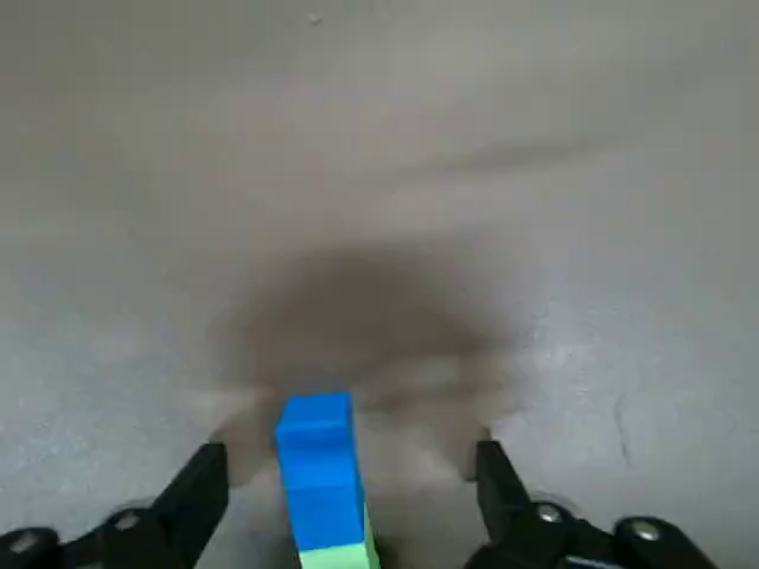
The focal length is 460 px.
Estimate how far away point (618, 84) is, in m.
0.125
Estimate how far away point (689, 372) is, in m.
0.143
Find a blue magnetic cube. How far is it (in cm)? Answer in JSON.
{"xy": [314, 427], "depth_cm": 12.1}
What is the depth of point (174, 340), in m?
0.138
